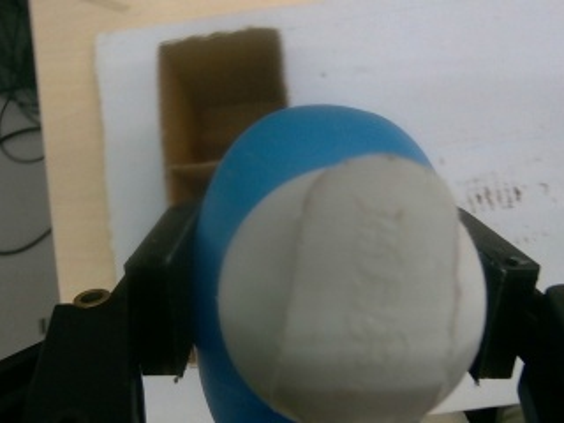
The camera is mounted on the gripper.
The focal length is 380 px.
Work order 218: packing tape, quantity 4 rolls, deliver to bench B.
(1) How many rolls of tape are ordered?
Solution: The work order lists 4 rolls of packing tape.
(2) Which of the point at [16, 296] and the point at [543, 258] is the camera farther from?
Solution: The point at [16, 296] is further.
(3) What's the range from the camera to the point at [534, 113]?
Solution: Roughly 454 mm.
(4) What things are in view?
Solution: Blue and white object, black gripper, white board, cardboard compartment, wooden surface, cables
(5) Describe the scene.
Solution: A rounded blue object with a white end fills the middle of the view, between dark gripper parts on either side. Behind it is a white board with a brown cardboard compartment, on a light wooden surface. Some dark cables are visible at the left edge.
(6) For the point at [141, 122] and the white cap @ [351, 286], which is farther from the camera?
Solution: The point at [141, 122] is further away.
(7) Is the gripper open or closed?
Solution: Partly open, around an object
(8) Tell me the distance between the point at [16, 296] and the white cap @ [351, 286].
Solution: roughly 1382 mm
